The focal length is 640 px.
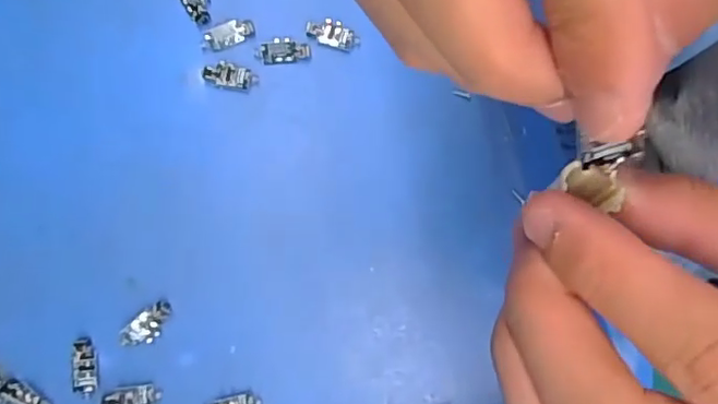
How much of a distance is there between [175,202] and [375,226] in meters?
0.098

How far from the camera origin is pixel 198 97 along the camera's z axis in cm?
31.7

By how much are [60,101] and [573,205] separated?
0.907 ft

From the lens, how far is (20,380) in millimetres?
316

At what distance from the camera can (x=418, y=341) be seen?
315 mm

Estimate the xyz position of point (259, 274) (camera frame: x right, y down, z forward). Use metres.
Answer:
(-0.047, 0.034, 0.315)

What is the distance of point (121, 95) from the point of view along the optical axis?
1.049 feet

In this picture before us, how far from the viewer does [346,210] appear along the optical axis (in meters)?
0.318

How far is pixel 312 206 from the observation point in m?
0.317

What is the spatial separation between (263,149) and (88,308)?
0.361 ft

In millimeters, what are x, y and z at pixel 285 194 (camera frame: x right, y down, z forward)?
(-35, -5, 317)

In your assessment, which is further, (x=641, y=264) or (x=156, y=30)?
(x=156, y=30)

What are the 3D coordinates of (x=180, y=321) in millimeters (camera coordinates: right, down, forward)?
(-83, 55, 315)

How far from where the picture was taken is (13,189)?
0.320 meters

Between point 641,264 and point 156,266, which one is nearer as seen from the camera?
point 641,264

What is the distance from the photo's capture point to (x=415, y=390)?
31.5 centimetres

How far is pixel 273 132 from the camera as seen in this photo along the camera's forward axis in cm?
31.7

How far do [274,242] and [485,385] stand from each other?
12.2 centimetres

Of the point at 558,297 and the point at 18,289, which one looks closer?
the point at 558,297

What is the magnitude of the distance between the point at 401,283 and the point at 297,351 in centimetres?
5.8

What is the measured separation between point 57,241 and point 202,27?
12.4cm
